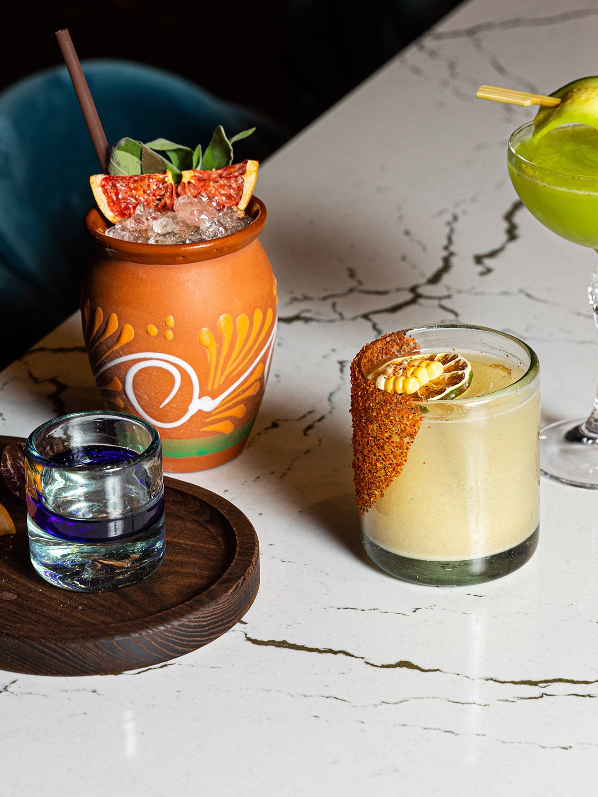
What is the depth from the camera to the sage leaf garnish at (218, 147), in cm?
117.8
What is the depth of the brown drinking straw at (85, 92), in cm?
117.5
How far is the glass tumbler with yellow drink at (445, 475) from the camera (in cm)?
108.3
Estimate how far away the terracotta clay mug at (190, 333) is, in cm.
116.4
